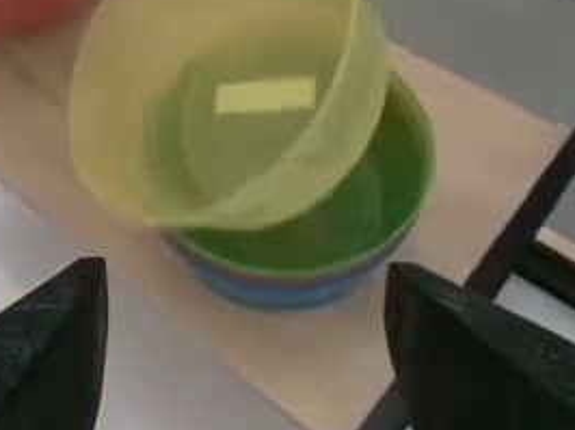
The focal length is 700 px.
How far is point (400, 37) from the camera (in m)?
1.627
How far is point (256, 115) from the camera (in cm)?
28.3
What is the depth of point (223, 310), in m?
0.320
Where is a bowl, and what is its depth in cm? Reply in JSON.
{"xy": [295, 264], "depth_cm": 27.6}
